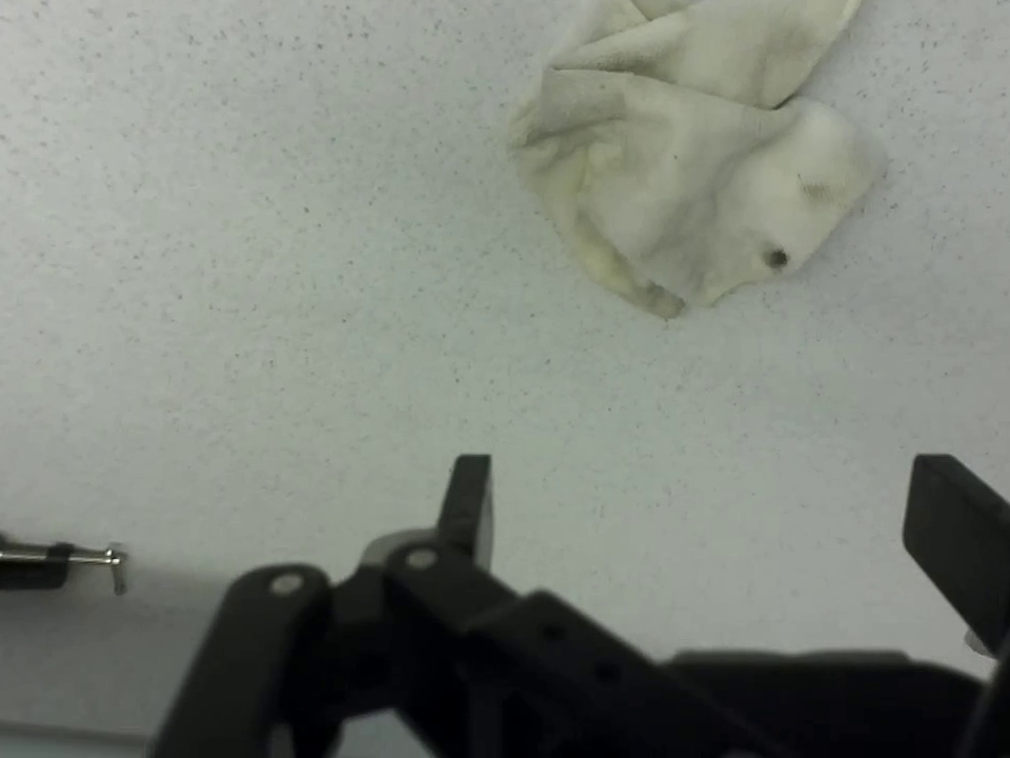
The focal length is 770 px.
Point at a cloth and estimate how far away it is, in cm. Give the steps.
Pixel: (695, 172)
Endpoints: (513, 158), (884, 158)
Apparent span = 884 - 513 = 371 px
Physical span ≈ 19.0 cm
Distance from the camera = focal length · physical span / apparent span = 770 · 19.0 / 371 = 39.4 cm
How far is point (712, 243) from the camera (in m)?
0.419
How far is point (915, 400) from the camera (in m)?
0.503
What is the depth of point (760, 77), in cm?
36.8
